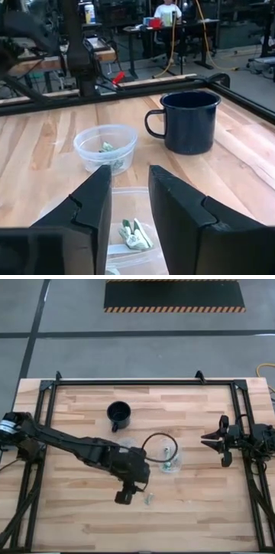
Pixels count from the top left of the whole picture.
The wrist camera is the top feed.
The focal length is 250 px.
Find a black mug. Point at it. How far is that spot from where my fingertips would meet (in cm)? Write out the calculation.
Where the fingertips would meet: at (136, 179), depth ≈ 10.9 cm
Black mug: at (186, 121), depth ≈ 40.8 cm
Ahead = object depth - fingertip depth = 40.8 - 10.9 = 29.9 cm
Right of the fingertips ≈ 11.1 cm
Down from the fingertips ≈ -4.6 cm
Distance = √(ahead² + right² + down²) = √(29.9² + 11.1² + (-4.6)²) = 32.2 cm
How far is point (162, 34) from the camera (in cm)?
367.3
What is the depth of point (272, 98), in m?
2.716
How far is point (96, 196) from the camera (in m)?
0.076
